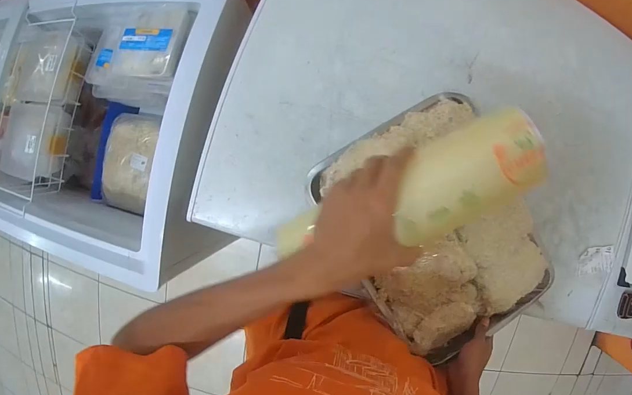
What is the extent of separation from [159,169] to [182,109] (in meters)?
0.120

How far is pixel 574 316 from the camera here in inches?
21.66

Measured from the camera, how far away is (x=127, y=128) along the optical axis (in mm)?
959

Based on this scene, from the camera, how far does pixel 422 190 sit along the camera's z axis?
1.124 feet

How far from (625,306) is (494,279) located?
40.7 centimetres

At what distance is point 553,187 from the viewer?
21.41 inches

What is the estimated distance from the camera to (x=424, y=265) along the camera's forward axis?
0.490 metres

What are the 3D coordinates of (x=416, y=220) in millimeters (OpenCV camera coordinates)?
(101, 23, 350)

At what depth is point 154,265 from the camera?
63.7cm

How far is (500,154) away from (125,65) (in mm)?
738

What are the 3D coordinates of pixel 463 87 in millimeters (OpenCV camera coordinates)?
(241, -191, 542)

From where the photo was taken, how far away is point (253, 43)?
558 mm

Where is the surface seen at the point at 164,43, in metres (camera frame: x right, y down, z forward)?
(-0.330, -0.325, 0.653)

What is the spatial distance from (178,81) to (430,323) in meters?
0.632

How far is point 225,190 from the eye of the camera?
1.894 feet

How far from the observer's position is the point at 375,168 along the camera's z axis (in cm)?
35.6

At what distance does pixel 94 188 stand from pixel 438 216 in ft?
3.696
